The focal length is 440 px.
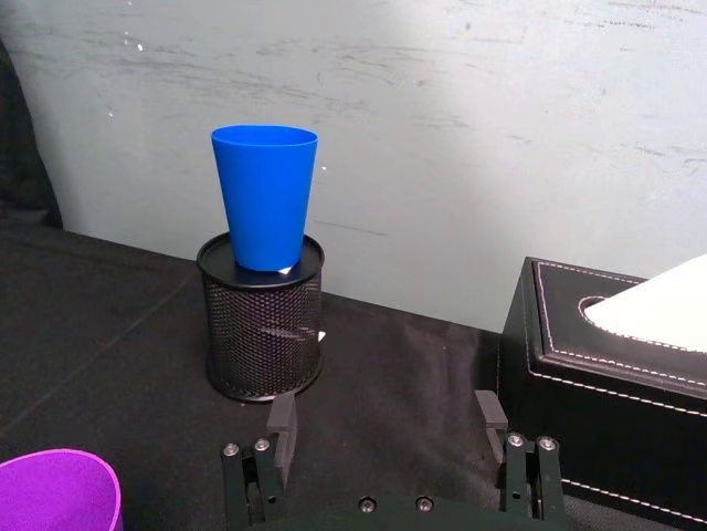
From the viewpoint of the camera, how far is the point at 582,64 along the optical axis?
50.0 centimetres

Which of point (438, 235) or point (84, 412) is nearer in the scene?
point (84, 412)

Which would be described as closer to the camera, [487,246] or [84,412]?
[84,412]

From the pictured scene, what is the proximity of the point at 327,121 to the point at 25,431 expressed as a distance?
50.8 cm

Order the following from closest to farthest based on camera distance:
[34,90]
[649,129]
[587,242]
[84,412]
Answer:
[84,412], [649,129], [587,242], [34,90]

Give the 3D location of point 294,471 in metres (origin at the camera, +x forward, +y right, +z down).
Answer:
(0.261, -0.035, 0.124)

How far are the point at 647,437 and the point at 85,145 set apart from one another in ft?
3.040

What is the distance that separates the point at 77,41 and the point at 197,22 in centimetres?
24.0

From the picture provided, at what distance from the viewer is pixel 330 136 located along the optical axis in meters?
0.640

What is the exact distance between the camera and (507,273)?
25.48 inches

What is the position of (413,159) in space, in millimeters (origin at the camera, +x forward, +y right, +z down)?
(616, 87, -150)

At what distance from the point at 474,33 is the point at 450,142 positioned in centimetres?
13.2

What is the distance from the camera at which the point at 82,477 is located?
8.43 inches

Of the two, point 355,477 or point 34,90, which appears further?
point 34,90

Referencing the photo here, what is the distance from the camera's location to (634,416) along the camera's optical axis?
0.222 m

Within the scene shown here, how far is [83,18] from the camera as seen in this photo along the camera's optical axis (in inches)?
27.16

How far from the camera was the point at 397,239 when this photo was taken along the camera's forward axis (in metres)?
0.681

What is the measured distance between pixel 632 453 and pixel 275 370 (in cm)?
21.6

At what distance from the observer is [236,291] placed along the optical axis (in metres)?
0.261

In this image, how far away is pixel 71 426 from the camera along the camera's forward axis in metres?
0.276

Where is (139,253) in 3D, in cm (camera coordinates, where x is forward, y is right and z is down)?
(47.6, -23.4, -1.3)

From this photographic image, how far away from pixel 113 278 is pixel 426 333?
0.311 m

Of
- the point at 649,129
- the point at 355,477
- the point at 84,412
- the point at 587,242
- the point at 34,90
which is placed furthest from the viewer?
the point at 34,90
